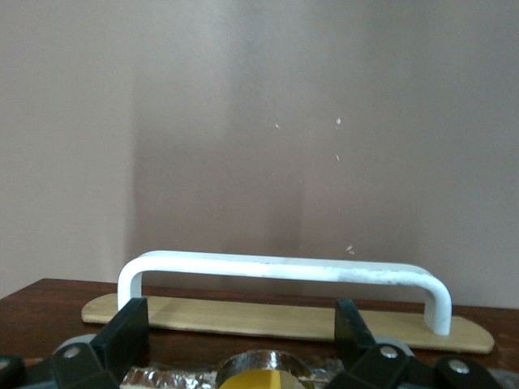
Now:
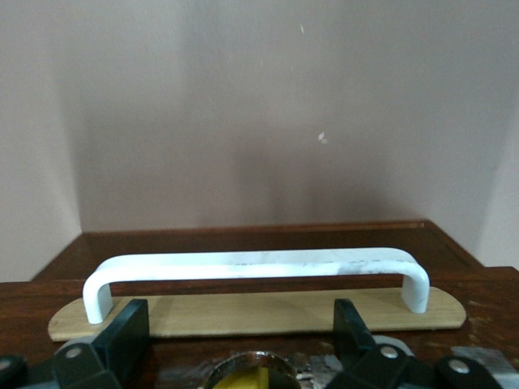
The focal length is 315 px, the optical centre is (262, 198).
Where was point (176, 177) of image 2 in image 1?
hidden
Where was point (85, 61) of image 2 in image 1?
[154, 166]
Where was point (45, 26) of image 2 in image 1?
[128, 139]
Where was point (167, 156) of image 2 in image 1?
[208, 250]
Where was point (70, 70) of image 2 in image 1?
[140, 173]
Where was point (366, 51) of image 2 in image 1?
[393, 179]
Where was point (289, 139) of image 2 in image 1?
[320, 247]
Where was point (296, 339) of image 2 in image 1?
moved
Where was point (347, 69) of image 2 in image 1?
[376, 192]
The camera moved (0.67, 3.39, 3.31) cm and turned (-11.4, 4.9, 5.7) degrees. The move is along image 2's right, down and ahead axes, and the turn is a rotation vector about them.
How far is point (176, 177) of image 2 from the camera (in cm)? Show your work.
In image 1: hidden, so can't triangulate
Estimated depth ≈ 29.3 cm
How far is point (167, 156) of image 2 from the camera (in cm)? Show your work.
In image 1: (208, 250)
Lens distortion: small
Corrected for the turn = (208, 250) rotated by (11.4, -4.9, -5.7) degrees = (183, 194)
Disparity in y = 194 − 156 = 38 px
Pixels from centre = 194 − 198 = -4 px
Depth = (focal length × move down − pixels from centre × move ahead) / disparity = (315 × 3.39 − (-4) × 3.31) / 38 = (1067.85 − (-13.24)) / 38 = 1081.09 / 38 = 28.4 cm
